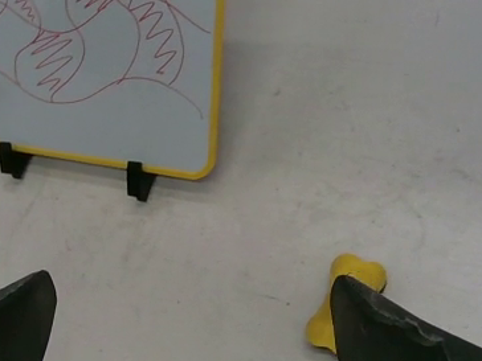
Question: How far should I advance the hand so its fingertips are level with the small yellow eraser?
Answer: 5.1 in

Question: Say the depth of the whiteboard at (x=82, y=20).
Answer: 17.3 in

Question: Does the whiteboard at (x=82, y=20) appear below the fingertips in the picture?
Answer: no

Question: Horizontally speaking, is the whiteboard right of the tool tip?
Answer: no

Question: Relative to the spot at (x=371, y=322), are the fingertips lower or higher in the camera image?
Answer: higher

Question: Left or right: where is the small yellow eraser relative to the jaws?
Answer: right

